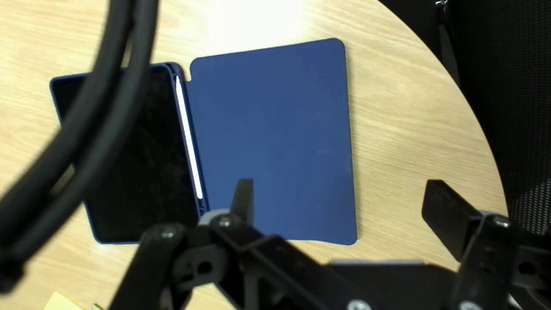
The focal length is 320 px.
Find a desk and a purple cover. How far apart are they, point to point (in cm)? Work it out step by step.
Desk: pixel (400, 128), depth ≈ 38.0 cm
Purple cover: pixel (271, 141), depth ≈ 39.6 cm
Difference across the image ≈ 15.6 cm
Depth difference = 39.6 - 38.0 = 1.6 cm
Total distance = sqrt(difference across the image^2 + depth difference^2) = sqrt(15.6^2 + 1.6^2) = 15.7 cm
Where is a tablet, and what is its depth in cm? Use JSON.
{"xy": [146, 172], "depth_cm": 44.7}
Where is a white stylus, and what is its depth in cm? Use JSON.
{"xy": [188, 137], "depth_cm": 40.3}
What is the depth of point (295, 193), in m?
0.41
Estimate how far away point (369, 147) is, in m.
0.40
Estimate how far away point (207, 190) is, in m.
0.43
